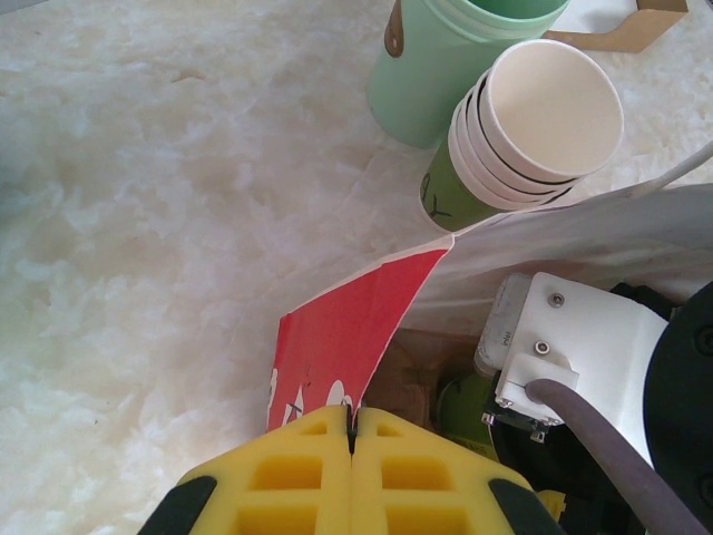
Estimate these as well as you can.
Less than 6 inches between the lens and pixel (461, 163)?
no
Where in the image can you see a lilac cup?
I can't find the lilac cup in this picture.
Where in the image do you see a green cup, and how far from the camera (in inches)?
(468, 407), 11 inches
